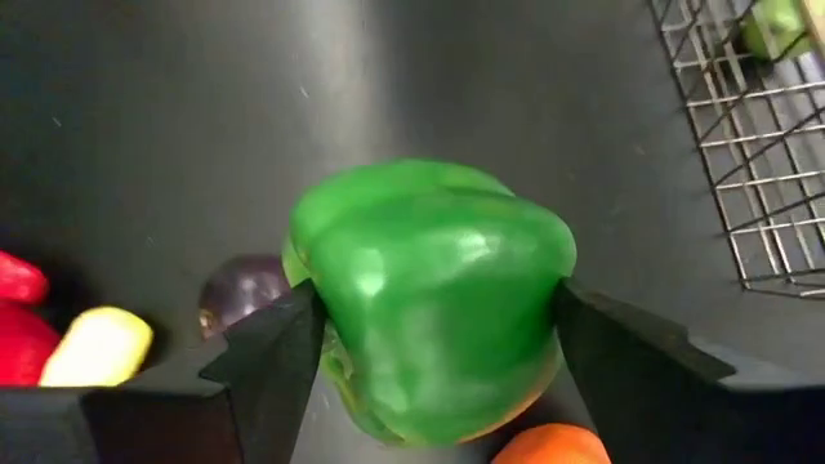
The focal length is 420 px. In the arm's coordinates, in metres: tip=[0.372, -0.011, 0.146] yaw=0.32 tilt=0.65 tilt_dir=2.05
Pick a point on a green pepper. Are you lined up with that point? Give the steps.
Green pepper: pixel (433, 257)
Spot straight below the gripper: (451, 301)
Gap right in the picture ≈ -0.002 m
Gap up in the picture ≈ 0.007 m
Picture right, in the arm's axes = (cos(yaw), sin(yaw)) = (cos(0.32), sin(0.32)) = (0.949, 0.315)
Picture up, in the arm's axes = (-sin(yaw), cos(yaw)) = (-0.315, 0.949)
Move = gap right × picture right + gap up × picture up = -0.002 × (0.949, 0.315) + 0.007 × (-0.315, 0.949) = (-0.004, 0.006) m
Target = tip + move = (0.372, -0.011) + (-0.004, 0.006) = (0.368, -0.005) m
Length of the move = √((-0.004)² + 0.006²) = 0.007 m
Lined up (within 0.02 m)? 0.007 < 0.02, so yes
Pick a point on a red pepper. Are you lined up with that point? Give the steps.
Red pepper: pixel (23, 284)
Spot straight below the gripper: (451, 301)
Gap right in the picture ≈ -0.258 m
Gap up in the picture ≈ 0.025 m
Picture right, in the arm's axes = (cos(yaw), sin(yaw)) = (cos(0.32), sin(0.32)) = (0.949, 0.315)
Picture up, in the arm's axes = (-sin(yaw), cos(yaw)) = (-0.315, 0.949)
Move = gap right × picture right + gap up × picture up = -0.258 × (0.949, 0.315) + 0.025 × (-0.315, 0.949) = (-0.253, -0.058) m
Target = tip + move = (0.372, -0.011) + (-0.253, -0.058) = (0.119, -0.069) m
Length of the move = √((-0.253)² + (-0.058)²) = 0.260 m
Lined up (within 0.02 m)? 0.260 ≥ 0.02, so no
